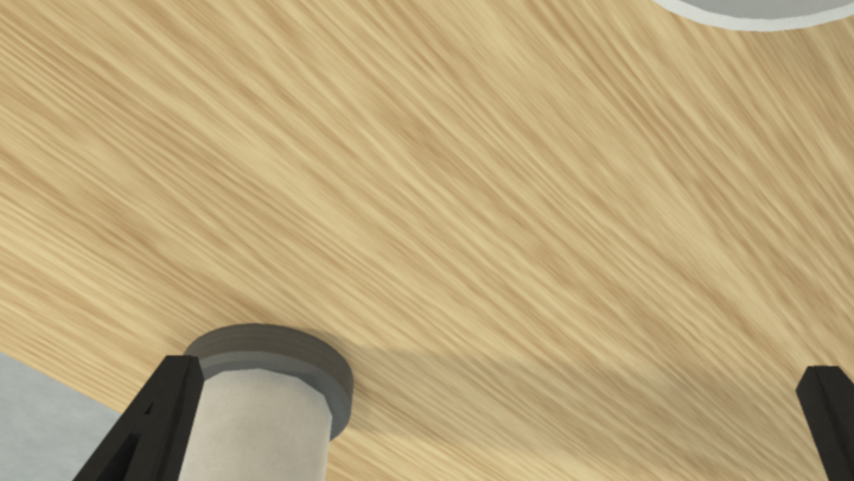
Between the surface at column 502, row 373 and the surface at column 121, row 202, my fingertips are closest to the surface at column 121, row 202.
